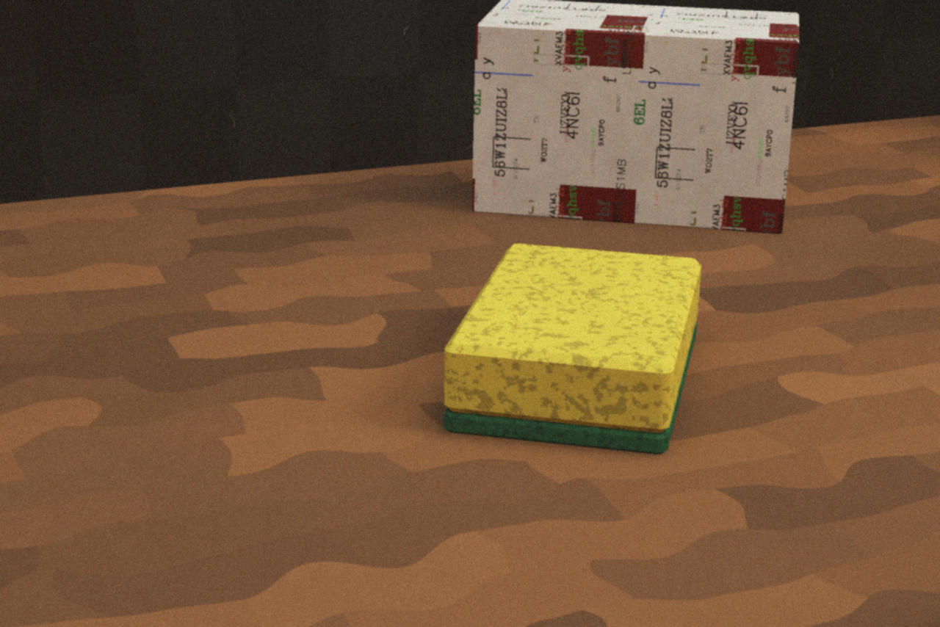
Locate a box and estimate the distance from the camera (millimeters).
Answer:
[634,114], 640 millimeters

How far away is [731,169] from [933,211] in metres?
0.097

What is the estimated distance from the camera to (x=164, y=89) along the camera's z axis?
792 millimetres

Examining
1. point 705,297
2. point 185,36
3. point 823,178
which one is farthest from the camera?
point 185,36

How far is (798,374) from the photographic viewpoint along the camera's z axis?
0.512m

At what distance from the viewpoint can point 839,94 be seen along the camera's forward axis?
950 mm

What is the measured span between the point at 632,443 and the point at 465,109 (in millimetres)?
431

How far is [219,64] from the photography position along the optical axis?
0.799 meters

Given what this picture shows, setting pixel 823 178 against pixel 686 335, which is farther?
pixel 823 178

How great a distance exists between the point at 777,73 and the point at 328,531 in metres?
0.299

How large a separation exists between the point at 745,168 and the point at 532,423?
218 millimetres

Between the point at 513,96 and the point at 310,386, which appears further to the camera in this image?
the point at 513,96

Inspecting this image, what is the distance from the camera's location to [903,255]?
62.5cm

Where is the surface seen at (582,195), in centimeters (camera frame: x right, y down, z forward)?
(4.4, -4.6, 65.4)

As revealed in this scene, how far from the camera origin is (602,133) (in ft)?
2.115

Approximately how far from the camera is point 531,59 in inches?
25.18

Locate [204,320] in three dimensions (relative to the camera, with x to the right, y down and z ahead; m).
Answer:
(-0.087, 0.002, 0.545)

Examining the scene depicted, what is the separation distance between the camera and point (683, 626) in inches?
14.58
